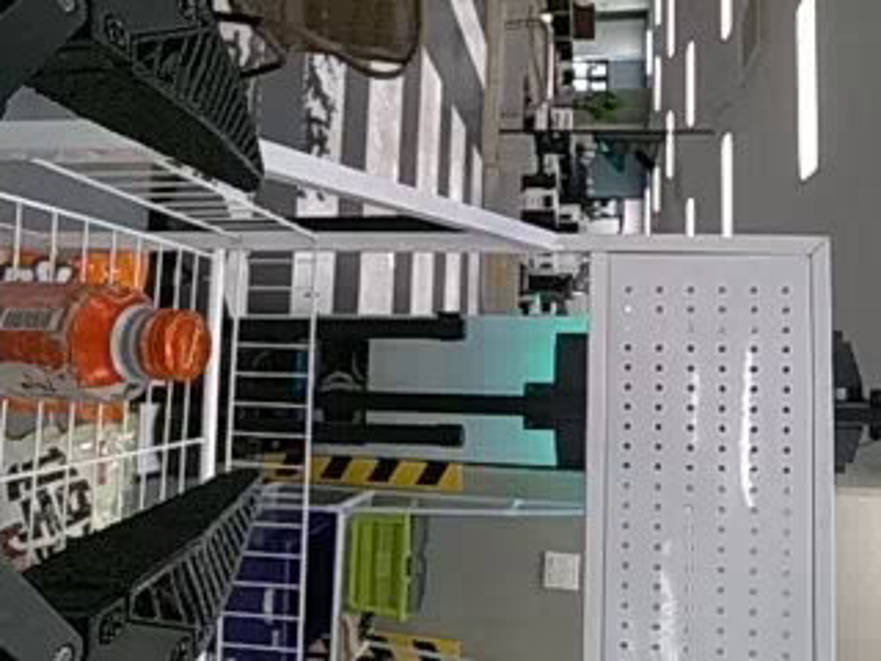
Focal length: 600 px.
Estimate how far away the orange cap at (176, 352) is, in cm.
30.8
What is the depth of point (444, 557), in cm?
212.7
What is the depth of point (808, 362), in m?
0.473
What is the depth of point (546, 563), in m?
2.063
